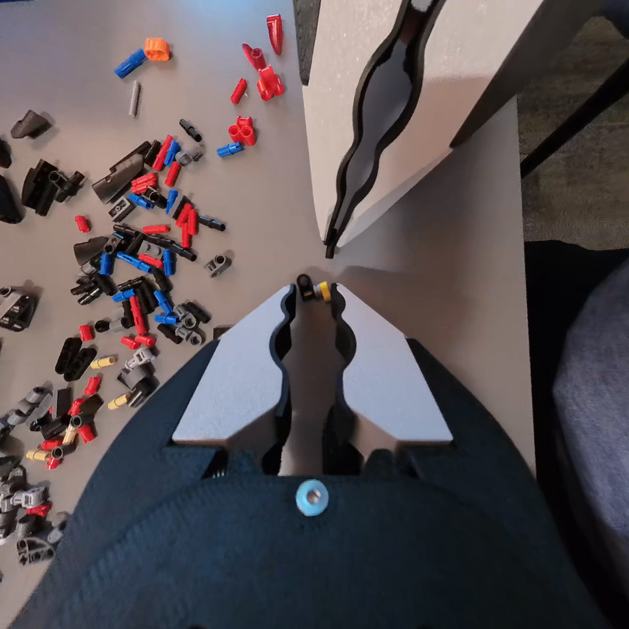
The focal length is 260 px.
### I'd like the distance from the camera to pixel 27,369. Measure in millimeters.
Approx. 167 millimeters.

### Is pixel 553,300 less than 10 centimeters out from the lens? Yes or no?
No.

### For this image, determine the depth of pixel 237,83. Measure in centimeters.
Approx. 17.1 centimeters.

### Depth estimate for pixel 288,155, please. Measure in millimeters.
Approx. 165 millimeters.

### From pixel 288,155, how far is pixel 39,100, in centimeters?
Approx. 18.2 centimeters.

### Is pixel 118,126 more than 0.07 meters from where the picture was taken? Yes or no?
Yes.

